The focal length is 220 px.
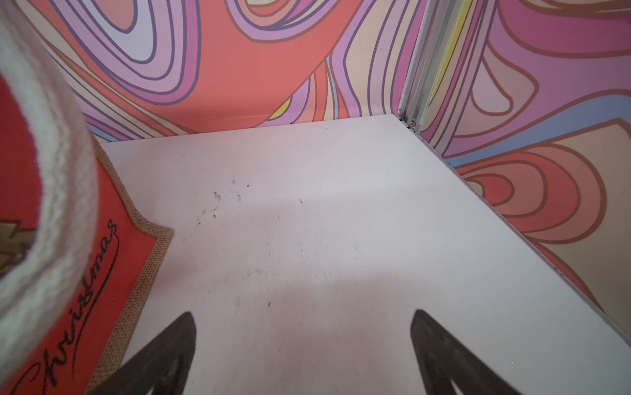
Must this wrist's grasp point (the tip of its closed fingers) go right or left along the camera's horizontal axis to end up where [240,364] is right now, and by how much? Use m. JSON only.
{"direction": "left", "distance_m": 0.044}

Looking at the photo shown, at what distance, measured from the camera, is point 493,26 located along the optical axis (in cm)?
27.2

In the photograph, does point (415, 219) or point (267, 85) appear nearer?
point (415, 219)

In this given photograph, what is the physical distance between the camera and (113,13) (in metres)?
0.302

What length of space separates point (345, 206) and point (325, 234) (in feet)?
0.147

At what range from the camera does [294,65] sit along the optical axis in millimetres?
372

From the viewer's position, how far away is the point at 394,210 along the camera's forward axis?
247mm

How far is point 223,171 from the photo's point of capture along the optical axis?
30.0 cm

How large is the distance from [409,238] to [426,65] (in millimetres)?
317

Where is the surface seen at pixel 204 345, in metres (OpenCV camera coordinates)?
(-0.072, 0.099, 0.158)

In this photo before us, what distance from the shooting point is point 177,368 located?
83 mm

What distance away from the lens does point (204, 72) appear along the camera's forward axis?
35.9cm

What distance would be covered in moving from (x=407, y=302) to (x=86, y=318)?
0.236 meters

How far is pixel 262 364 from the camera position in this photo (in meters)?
0.150

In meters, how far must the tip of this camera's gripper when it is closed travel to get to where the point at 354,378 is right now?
0.084

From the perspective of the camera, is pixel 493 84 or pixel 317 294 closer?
pixel 317 294

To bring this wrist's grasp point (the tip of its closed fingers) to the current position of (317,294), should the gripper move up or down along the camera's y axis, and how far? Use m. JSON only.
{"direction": "down", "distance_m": 0.024}

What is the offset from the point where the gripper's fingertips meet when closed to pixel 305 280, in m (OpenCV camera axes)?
(0.000, 0.017, 0.096)

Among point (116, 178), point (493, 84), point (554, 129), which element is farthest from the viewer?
point (493, 84)

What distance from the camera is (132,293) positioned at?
185 millimetres

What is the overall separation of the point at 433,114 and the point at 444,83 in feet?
0.158

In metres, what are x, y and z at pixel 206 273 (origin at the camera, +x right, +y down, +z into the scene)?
(-0.088, 0.063, 0.198)

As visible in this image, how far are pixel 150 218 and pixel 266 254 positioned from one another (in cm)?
14.2

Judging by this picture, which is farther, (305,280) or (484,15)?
(484,15)

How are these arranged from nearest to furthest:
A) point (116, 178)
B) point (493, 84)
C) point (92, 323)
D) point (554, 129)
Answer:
point (92, 323) → point (116, 178) → point (554, 129) → point (493, 84)

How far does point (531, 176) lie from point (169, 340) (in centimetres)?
35.5

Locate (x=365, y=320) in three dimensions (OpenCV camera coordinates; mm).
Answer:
(47, 88, 168)
